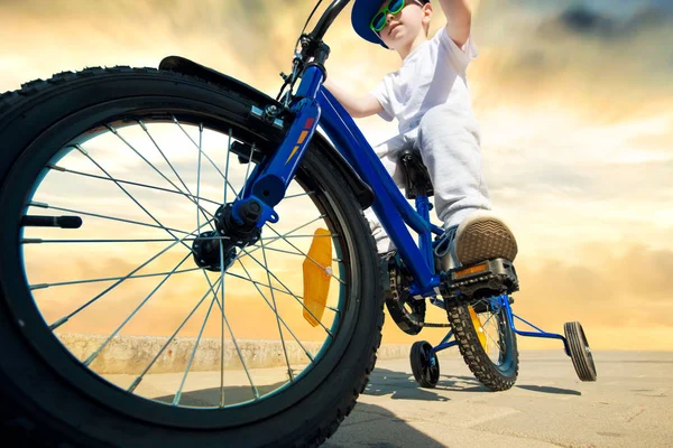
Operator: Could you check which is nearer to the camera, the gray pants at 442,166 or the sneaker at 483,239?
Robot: the sneaker
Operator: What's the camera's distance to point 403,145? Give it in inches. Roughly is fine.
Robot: ~38 in
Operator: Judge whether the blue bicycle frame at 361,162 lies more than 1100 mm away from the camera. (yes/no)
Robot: no
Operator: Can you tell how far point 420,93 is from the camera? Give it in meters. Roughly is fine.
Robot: ~0.96 m
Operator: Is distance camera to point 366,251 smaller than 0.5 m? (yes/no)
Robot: no
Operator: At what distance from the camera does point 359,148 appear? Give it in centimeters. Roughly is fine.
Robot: ~77 cm
